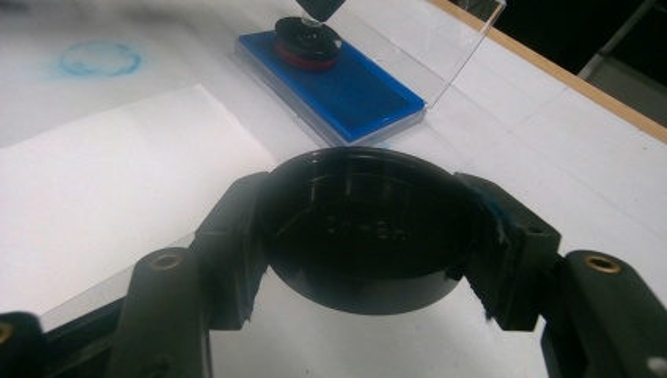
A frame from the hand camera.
Is the spot at (x=537, y=284) at a shallower depth than the round black cap near (x=370, y=237)?
(A) Yes
(B) No
Answer: A
In this picture, how far from the camera is the spot at (x=164, y=115)?
(A) 616 mm
(B) 366 mm
(C) 218 mm
Answer: C
How far does the camera sit from the spot at (x=603, y=315)?
(A) 117 mm
(B) 79 mm
(C) 54 mm
Answer: C
In this image, is the spot at (x=84, y=131) over 93 mm away from the camera?
(A) Yes
(B) No
Answer: A
What depth does the camera see the spot at (x=331, y=312) at?
(A) 160 mm
(B) 83 mm
(C) 306 mm
Answer: A
Depth to the spot at (x=650, y=186), please.
(A) 421 mm
(B) 191 mm
(C) 283 mm
Answer: C
190 mm: is the spot at (x=258, y=37) farther than that from the camera?
(A) No
(B) Yes
Answer: B
Estimate how far the spot at (x=537, y=284) lies from the round black cap near (x=370, y=237) in the physical scene.
(A) 90 mm
(B) 43 mm
(C) 20 mm
Answer: B
